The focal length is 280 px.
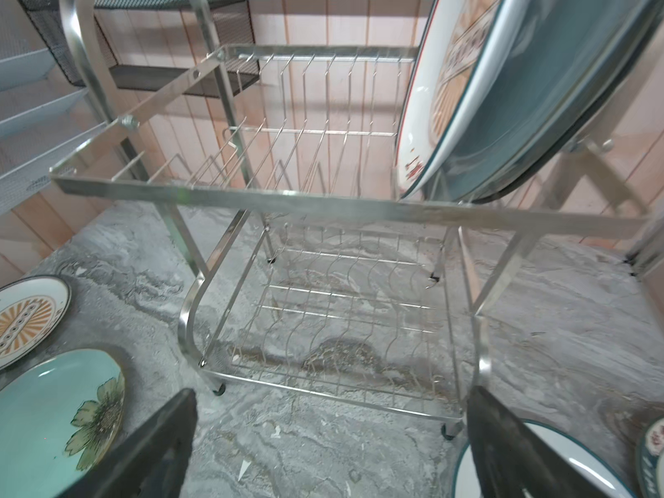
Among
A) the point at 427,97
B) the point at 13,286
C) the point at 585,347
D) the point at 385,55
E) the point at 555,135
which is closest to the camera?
the point at 555,135

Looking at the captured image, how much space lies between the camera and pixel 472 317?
0.290m

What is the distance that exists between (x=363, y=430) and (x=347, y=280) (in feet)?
0.731

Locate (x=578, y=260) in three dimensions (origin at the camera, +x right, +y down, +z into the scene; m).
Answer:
(0.462, 0.020, 0.525)

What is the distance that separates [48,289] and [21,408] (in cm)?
20.6

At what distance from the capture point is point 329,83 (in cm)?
51.4

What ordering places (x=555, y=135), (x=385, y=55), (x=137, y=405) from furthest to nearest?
(x=137, y=405) → (x=385, y=55) → (x=555, y=135)

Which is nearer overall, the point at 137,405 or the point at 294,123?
the point at 137,405

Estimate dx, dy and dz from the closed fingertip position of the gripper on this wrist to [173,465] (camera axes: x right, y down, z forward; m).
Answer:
(-0.038, 0.003, -0.024)

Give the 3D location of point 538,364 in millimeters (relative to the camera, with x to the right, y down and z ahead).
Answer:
(296, 154, 403)

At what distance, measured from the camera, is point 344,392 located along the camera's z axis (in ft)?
1.265

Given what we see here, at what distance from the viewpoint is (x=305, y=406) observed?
14.79 inches

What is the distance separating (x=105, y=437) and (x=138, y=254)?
325 millimetres

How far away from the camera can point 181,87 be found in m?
0.257

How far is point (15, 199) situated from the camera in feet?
1.538

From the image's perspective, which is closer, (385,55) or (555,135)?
(555,135)

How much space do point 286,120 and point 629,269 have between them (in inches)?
27.72

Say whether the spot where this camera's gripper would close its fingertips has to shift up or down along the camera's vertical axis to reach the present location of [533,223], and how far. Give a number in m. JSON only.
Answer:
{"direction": "up", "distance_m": 0.060}

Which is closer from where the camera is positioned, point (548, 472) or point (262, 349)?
point (548, 472)

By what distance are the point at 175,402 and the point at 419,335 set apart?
1.336 feet

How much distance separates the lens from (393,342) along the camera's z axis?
43.0 centimetres

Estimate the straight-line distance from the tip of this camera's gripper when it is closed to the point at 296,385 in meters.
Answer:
0.330

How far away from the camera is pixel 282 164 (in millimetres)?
652

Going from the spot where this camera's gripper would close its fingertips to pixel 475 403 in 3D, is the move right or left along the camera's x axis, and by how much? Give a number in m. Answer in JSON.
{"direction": "right", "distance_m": 0.048}

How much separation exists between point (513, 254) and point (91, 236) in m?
0.775

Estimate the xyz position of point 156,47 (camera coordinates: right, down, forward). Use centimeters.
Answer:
(-35.5, -38.2, 55.6)

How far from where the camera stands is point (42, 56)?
0.456 meters
